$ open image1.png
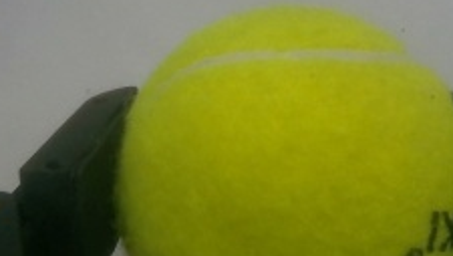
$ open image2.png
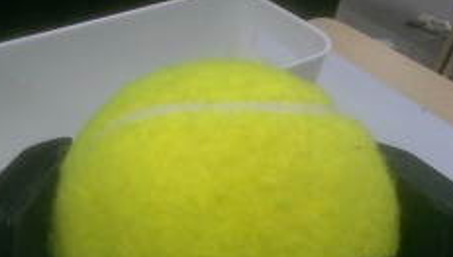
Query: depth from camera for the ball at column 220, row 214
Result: roughly 52 mm
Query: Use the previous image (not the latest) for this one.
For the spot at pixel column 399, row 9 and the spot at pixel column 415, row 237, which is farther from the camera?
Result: the spot at pixel column 399, row 9
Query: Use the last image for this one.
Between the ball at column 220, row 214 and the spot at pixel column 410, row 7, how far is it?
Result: roughly 2453 mm
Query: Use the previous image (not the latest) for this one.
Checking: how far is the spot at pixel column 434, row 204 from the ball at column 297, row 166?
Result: roughly 22 mm
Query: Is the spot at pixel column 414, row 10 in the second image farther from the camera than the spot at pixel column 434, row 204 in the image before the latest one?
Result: yes
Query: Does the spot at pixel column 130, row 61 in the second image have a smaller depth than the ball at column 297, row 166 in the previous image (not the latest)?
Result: no
